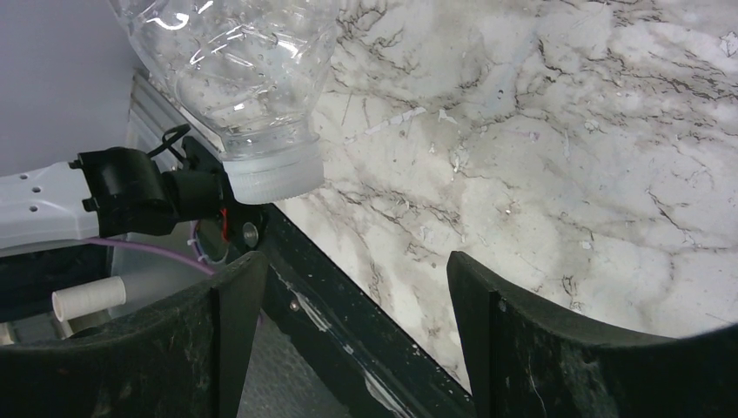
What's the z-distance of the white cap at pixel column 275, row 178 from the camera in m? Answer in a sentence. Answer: In this image, the depth of the white cap at pixel column 275, row 178 is roughly 0.116 metres.
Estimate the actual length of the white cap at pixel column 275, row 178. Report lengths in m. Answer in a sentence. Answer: Along its longest axis, the white cap at pixel column 275, row 178 measures 0.030 metres.
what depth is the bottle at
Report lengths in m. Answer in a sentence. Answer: The bottle sits 0.098 metres from the camera.
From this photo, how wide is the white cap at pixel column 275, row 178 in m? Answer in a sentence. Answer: In reality, the white cap at pixel column 275, row 178 is 0.014 metres wide.
